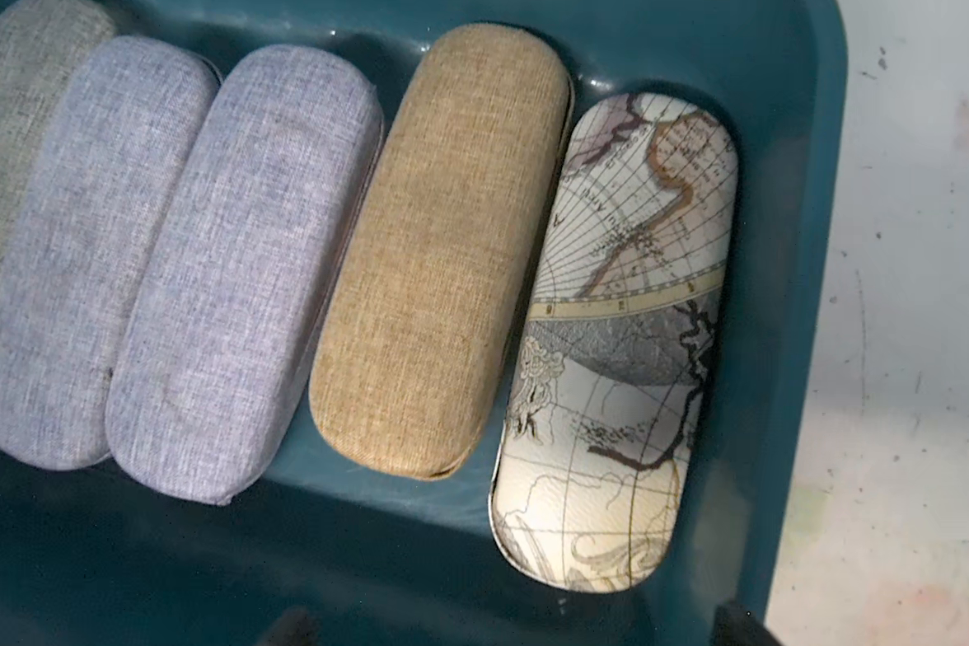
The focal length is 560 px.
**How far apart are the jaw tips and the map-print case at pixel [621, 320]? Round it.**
Approximately 4 in.

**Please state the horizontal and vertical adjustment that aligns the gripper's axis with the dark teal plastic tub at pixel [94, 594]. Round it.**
Left: 5 in / down: 3 in.

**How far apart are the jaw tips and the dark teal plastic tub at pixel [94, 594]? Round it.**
Approximately 7 in.

